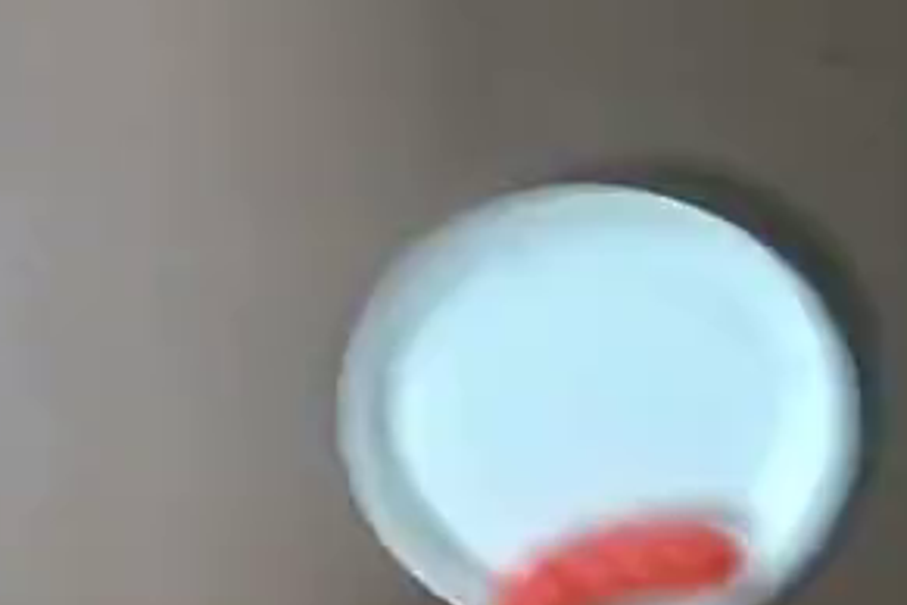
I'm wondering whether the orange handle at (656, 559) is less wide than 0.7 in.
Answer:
no
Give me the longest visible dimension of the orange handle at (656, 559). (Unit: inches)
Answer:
3.8 in
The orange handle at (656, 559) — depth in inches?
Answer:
18.2 in
